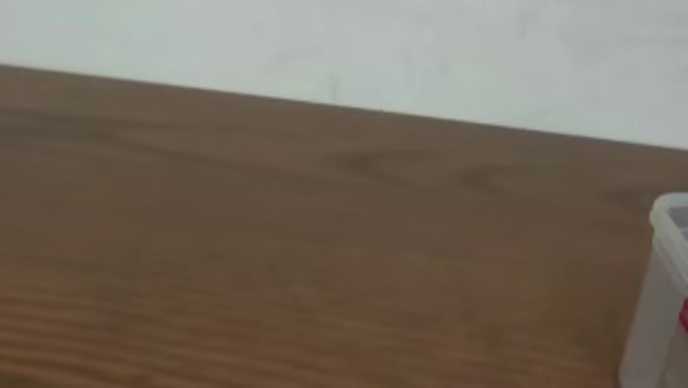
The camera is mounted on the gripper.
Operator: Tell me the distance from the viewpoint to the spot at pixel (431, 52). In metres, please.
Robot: About 0.583 m from the camera.
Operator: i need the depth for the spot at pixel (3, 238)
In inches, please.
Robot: 16.4 in.
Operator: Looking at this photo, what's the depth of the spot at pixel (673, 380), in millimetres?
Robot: Maybe 290 mm.
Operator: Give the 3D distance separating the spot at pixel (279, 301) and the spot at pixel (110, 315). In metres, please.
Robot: Estimated: 0.084 m.
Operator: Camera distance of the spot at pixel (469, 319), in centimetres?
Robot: 38.7 cm or so.
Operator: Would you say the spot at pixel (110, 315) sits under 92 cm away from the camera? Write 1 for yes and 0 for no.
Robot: 1
